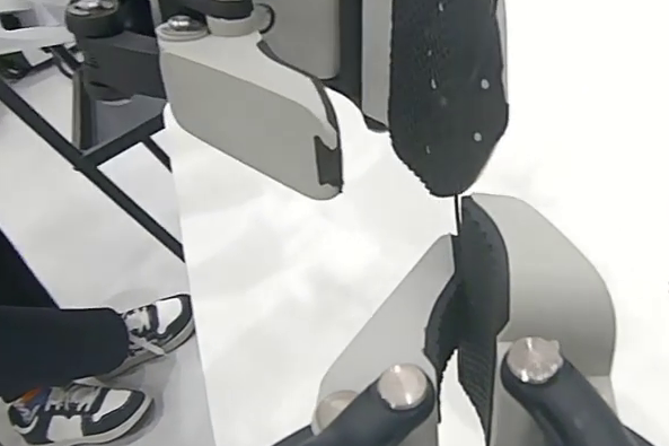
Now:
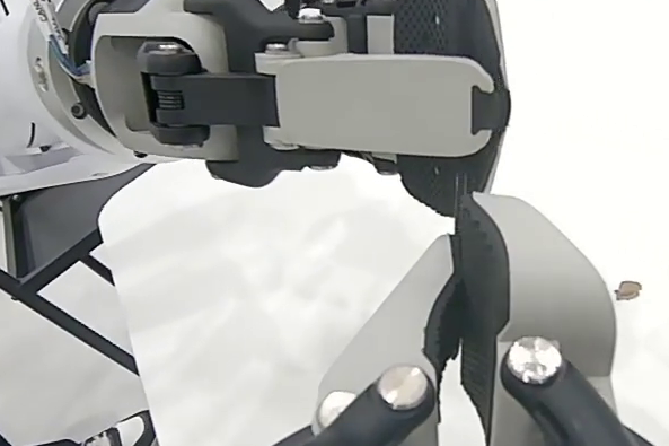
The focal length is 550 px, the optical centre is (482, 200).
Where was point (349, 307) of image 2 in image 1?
[395, 245]
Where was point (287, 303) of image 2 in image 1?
[335, 229]
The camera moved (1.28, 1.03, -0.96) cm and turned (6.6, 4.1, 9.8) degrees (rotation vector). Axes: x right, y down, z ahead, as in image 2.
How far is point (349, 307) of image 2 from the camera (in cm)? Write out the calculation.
Same point in image 1: (395, 245)
Lens distortion: small
Without the rotation = (395, 245) rotated by (-6.6, -4.1, -9.8) degrees = (367, 329)
Parallax in y = 329 - 307 = 22 px
Pixels from centre = 329 - 200 = 129 px
Depth = (focal length · move down - pixels from centre · move ahead) / parallax = (550 · 1.03 - 129 · (-0.96)) / 22 = (566.5 - (-123.84)) / 22 = 690.34 / 22 = 31.4 cm
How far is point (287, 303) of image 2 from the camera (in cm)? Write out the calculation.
Same point in image 1: (335, 229)
Lens distortion: small
Without the rotation = (335, 229) rotated by (-6.6, -4.1, -9.8) degrees = (302, 323)
Parallax in y = 323 - 303 = 20 px
Pixels from centre = 323 - 200 = 123 px
Depth = (focal length · move down - pixels from centre · move ahead) / parallax = (550 · 1.03 - 123 · (-0.96)) / 20 = (566.5 - (-118.08)) / 20 = 684.58 / 20 = 34.2 cm
